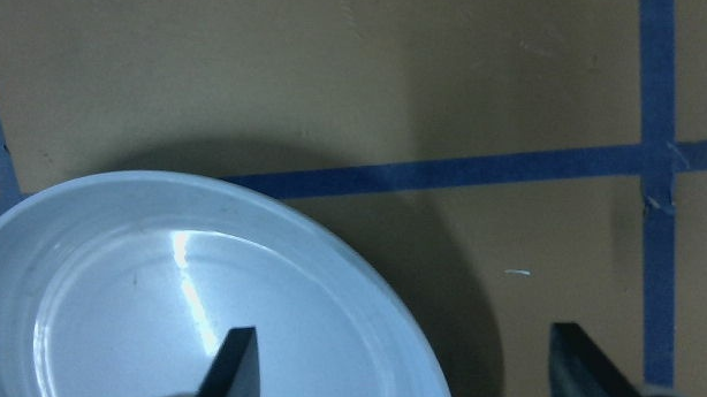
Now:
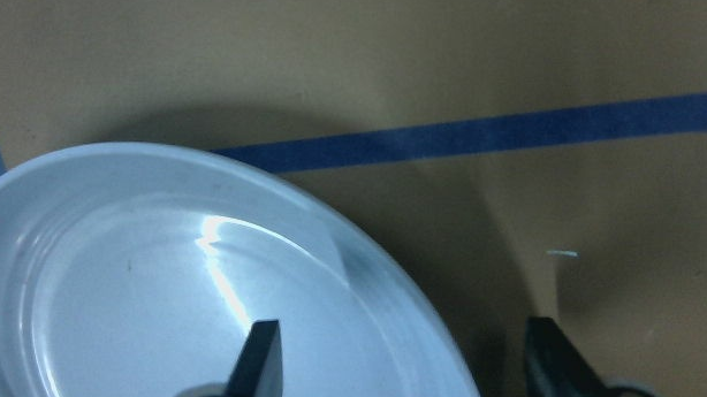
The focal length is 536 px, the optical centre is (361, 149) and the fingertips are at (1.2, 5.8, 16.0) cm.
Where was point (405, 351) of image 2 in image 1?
[384, 355]
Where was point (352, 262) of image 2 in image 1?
[342, 277]
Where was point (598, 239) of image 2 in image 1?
[546, 261]
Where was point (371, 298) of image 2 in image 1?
[356, 309]
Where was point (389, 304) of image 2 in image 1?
[372, 314]
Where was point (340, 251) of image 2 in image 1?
[330, 267]
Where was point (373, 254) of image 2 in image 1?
[362, 271]
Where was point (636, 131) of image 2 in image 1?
[577, 173]
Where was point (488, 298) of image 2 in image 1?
[455, 310]
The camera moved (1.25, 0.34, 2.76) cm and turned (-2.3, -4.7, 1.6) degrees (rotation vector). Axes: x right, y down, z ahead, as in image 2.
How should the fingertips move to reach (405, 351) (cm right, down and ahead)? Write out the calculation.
In image 1: (384, 355)
Lens distortion: small
With the camera's turn undone = (384, 355) rotated by (2.3, 4.7, -1.6) degrees = (433, 331)
Disparity in x = 433 − 405 = 28 px
Pixels from centre = 433 − 361 = 72 px
Depth = (focal length × move right − pixels from centre × move ahead) / disparity = (536 × 1.25 − 72 × 2.76) / 28 = (670 − 198.72) / 28 = 471.28 / 28 = 16.8 cm
Right of the camera = (x − centre x) × depth / focal length = (405 − 361) × 16.8 / 536 = 1.4 cm
Down from the camera = (y − centre y) × depth / focal length = (351 − 149) × 16.8 / 536 = 6.3 cm
Offset = (right, down, depth) − fingertips = (1.4, 6.3, 16.8) − (1.2, 5.8, 16.0) = (0.2, 0.5, 0.8) cm
Is that point where the fingertips would close? maybe
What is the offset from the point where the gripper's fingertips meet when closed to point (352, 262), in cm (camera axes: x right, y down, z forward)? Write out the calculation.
In image 1: (342, 277)
Lens distortion: small
With the camera's turn undone = (342, 277) rotated by (2.3, 4.7, -1.6) degrees = (389, 254)
Disparity in x = 389 − 352 = 37 px
Pixels from centre = 389 − 361 = 28 px
Depth = (focal length × move right − pixels from centre × move ahead) / disparity = (536 × 1.25 − 28 × 2.76) / 37 = (670 − 77.28) / 37 = 592.72 / 37 = 16.0 cm
Right of the camera = (x − centre x) × depth / focal length = (352 − 361) × 16.0 / 536 = -0.3 cm
Down from the camera = (y − centre y) × depth / focal length = (262 − 149) × 16.0 / 536 = 3.4 cm
Offset = (right, down, depth) − fingertips = (-0.3, 3.4, 16.0) − (1.2, 5.8, 16.0) = (-1.5, -2.4, 0.0) cm
Is that point where the fingertips would close? no
